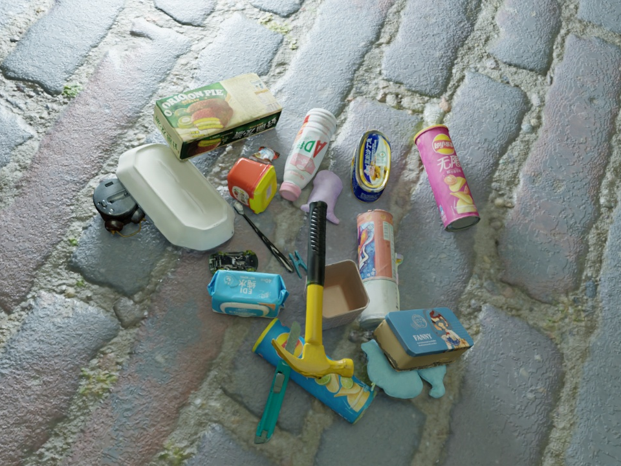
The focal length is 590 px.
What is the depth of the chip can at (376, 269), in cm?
109.1
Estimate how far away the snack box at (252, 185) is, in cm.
114.2
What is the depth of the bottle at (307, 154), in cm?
118.9
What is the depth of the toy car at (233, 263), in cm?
109.6
